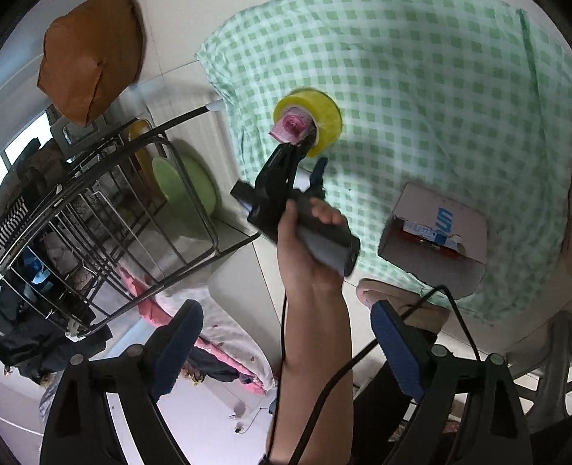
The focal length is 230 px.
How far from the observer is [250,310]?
103.2 centimetres

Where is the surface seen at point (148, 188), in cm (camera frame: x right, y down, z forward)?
(-64.0, -21.2, 93.0)

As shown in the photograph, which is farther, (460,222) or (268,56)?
(268,56)

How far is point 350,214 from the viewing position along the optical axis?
446 millimetres

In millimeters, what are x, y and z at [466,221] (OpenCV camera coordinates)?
(249, -18, 246)

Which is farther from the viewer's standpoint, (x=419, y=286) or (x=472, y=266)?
(x=419, y=286)

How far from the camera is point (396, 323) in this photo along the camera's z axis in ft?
0.29

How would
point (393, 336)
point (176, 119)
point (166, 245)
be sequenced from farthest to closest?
point (166, 245) → point (176, 119) → point (393, 336)

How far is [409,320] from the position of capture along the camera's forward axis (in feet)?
1.39

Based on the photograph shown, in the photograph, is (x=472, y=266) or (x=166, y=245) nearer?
(x=472, y=266)

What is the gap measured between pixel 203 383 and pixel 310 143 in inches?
101.71

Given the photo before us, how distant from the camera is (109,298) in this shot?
610 millimetres

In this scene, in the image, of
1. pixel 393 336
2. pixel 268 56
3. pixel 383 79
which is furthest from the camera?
pixel 268 56

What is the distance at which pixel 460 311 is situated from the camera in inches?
15.07

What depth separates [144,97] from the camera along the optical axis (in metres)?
0.68

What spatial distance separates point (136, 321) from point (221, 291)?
2.59 metres

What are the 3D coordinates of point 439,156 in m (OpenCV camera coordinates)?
(0.210, -0.107, 0.253)

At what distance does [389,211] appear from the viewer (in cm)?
37.9

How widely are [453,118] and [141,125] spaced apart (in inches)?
40.18

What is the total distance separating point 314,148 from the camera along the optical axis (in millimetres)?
350

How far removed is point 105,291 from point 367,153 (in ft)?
2.98

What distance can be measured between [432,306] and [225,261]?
2.124 ft

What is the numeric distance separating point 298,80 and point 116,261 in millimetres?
849
